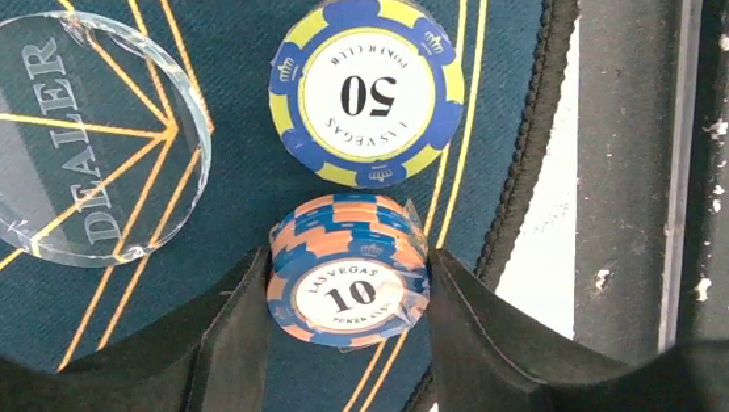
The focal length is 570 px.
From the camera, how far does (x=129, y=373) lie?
0.217 feet

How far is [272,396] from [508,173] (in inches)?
3.89

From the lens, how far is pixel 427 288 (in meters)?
0.14

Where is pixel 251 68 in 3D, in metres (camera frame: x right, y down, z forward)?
(-0.027, -0.033, 0.135)

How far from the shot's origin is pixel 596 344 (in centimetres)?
18.0

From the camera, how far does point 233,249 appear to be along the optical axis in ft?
0.51

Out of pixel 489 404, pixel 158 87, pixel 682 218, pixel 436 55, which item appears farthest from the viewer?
pixel 682 218

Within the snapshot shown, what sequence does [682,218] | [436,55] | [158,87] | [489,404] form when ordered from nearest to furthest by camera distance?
[489,404] < [436,55] < [158,87] < [682,218]

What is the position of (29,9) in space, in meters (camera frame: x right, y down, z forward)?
(-0.078, -0.046, 0.128)

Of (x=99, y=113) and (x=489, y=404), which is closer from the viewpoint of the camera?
(x=489, y=404)

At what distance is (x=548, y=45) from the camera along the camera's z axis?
134 mm

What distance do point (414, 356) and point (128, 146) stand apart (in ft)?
0.33

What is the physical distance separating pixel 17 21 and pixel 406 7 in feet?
0.29

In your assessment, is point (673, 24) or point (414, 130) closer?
point (414, 130)

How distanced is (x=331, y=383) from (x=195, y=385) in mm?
111

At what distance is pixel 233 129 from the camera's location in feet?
0.46

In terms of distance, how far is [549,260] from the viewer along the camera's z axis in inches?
6.48

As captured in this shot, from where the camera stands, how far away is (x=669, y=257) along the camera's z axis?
17.0cm

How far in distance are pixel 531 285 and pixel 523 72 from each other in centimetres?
6.5

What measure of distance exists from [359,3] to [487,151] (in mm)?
56

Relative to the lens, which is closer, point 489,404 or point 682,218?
point 489,404

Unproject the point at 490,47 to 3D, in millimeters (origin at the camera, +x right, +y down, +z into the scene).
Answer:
(30, -38, 134)

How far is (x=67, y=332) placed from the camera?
6.49 inches
